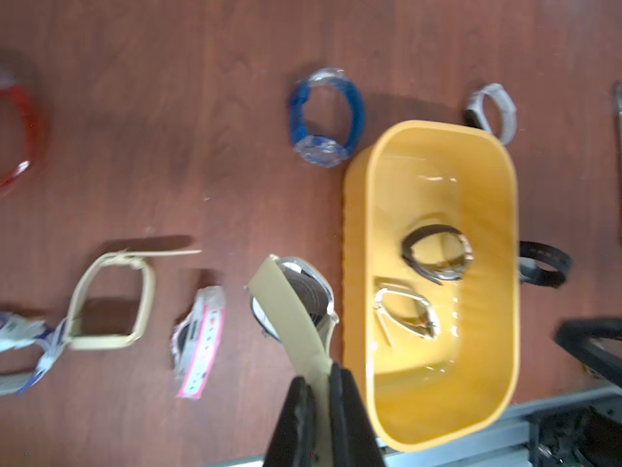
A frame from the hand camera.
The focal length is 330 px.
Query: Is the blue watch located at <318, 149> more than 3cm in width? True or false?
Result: true
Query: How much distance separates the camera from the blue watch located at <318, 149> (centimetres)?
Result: 27.3cm or so.
